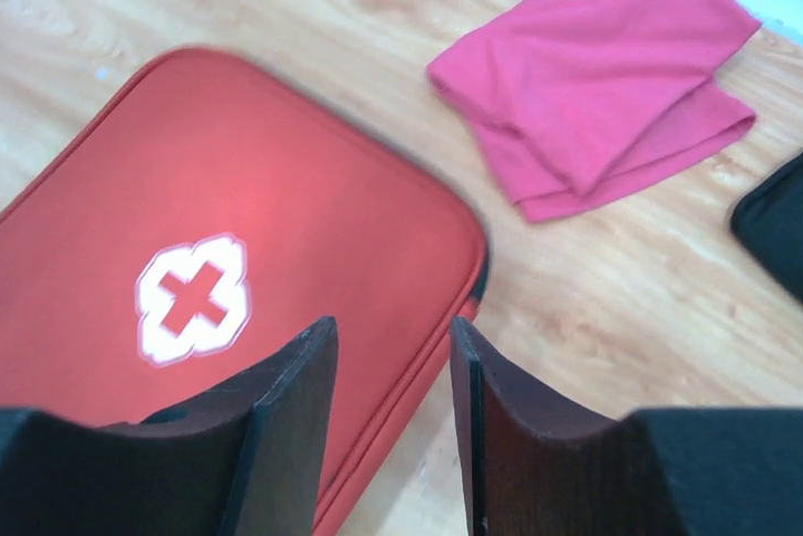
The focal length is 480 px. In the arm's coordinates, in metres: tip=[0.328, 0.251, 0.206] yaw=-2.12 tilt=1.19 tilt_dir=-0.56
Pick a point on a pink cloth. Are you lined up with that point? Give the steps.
Pink cloth: at (591, 103)
Where the gripper would land if lowered vertically: (390, 364)
Offset right in the image: about 0.148 m
Offset up in the image: about 0.206 m
Image right, in the arm's axes = (cos(yaw), sin(yaw)) = (cos(-2.12), sin(-2.12)) = (-0.522, -0.853)
Image up, in the arm's axes = (-sin(yaw), cos(yaw)) = (0.853, -0.522)
Move = offset right * image right + offset up * image up = 0.148 * (-0.522, -0.853) + 0.206 * (0.853, -0.522) = (0.098, -0.234) m
Goal = tip + move = (0.328, 0.251) + (0.098, -0.234) = (0.426, 0.017) m
Distance to move = sqrt(0.098^2 + (-0.234)^2) = 0.254 m
Lined up (within 0.02 m)? 0.254 >= 0.02, so no
